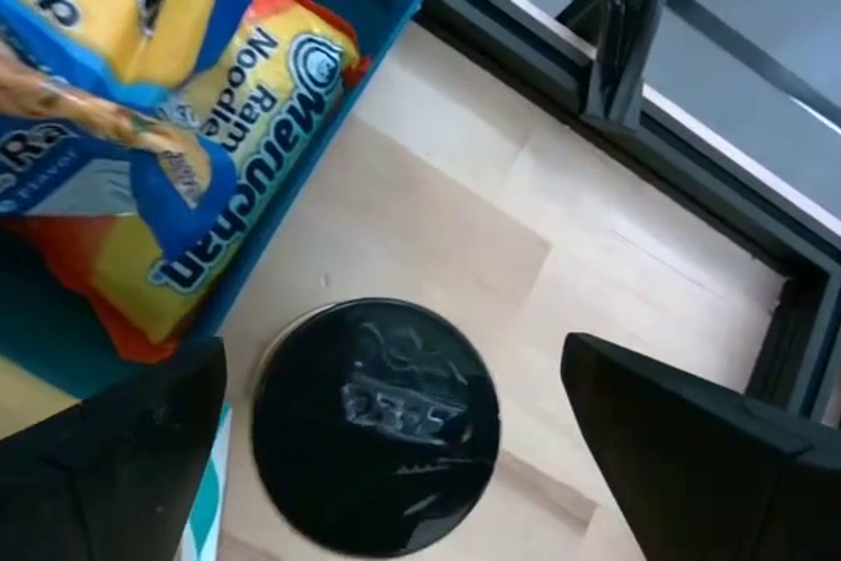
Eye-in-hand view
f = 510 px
Tell me the distance from the viewpoint to the glossy black lid near (377, 427). A rough figure will do.
Answer: 4 in
